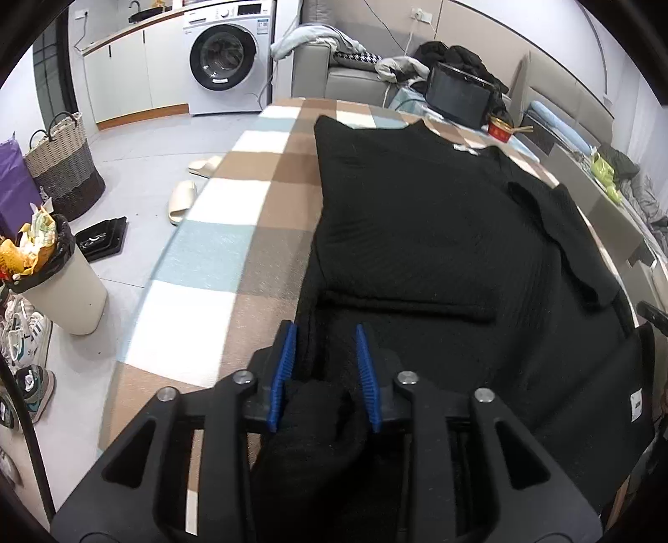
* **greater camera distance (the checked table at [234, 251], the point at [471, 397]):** checked table at [234, 251]
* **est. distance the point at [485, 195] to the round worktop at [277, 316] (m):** Not in the image
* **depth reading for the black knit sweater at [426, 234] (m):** 0.202
